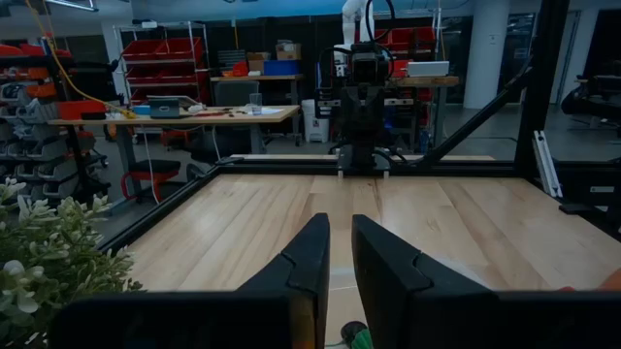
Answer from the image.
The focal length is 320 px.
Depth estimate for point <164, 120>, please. Around 2.21m.
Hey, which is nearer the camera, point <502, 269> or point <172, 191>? Point <502, 269>.
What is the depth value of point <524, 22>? Around 4.64m.
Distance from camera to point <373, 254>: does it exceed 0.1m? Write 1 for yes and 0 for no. 0
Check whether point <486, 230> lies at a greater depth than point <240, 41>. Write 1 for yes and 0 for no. 0
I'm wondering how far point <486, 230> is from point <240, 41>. Around 4.63m.
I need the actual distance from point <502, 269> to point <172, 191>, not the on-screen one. Around 2.87m.
